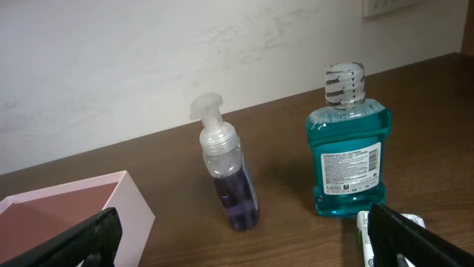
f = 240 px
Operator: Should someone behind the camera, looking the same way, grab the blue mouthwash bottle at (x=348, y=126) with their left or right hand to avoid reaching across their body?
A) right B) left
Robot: A
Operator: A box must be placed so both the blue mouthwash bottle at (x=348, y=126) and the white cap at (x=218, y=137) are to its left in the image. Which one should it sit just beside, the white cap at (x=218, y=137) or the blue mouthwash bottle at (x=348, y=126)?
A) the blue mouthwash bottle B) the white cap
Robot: A
